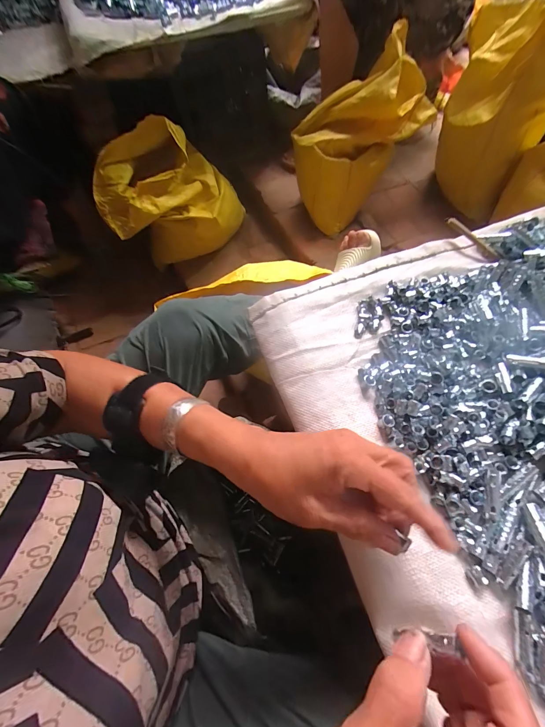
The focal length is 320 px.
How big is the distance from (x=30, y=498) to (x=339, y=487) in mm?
205

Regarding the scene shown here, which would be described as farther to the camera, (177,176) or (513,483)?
(177,176)

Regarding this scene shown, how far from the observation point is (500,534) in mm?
247

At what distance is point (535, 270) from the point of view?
1.093 feet

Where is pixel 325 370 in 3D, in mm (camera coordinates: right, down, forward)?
(53, 7, 315)

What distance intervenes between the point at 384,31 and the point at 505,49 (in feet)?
1.175

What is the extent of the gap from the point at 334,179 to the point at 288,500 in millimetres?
989

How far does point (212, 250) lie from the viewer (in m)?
1.004

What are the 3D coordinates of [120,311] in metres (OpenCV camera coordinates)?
(-0.589, -0.202, 1.222)

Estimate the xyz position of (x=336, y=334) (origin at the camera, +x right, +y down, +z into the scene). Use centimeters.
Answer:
(6.8, -3.1, 33.6)

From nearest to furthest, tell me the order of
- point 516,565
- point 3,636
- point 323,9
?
point 3,636
point 516,565
point 323,9

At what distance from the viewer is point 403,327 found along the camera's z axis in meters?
0.335

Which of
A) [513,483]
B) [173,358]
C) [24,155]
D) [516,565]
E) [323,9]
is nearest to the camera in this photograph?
[516,565]

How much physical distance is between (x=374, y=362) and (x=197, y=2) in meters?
1.026

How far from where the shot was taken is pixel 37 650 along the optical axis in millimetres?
173

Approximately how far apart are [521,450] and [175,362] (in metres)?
0.402

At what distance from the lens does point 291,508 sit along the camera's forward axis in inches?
8.41

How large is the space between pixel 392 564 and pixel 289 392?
0.163m

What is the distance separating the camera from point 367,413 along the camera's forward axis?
0.297 meters

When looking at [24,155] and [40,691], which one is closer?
[40,691]

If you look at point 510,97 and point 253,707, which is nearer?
point 253,707

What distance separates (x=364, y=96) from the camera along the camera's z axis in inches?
32.37

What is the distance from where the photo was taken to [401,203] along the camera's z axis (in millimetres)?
1122
